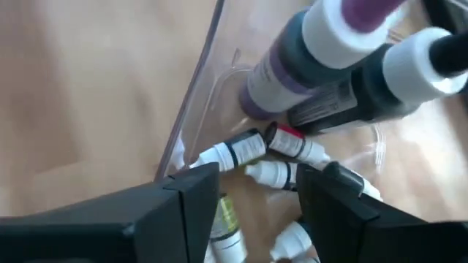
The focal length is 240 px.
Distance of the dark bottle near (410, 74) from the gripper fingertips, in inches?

Looks like 2.8 in.

